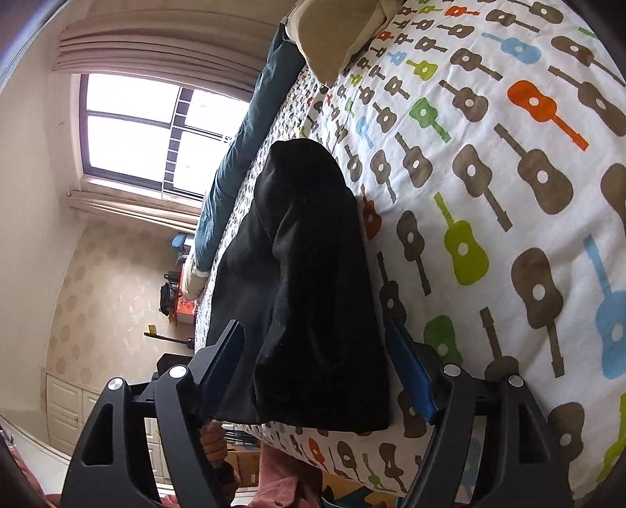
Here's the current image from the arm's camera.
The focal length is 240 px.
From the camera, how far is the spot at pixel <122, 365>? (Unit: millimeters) 1668 mm, roughly.
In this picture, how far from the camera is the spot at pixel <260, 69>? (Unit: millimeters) Close to 1138 mm.
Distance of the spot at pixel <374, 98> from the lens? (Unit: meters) Its depth is about 0.173 m.
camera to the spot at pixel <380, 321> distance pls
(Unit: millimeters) I'd estimate 132 mm.
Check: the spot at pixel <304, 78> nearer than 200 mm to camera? No
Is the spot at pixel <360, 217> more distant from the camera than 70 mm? Yes
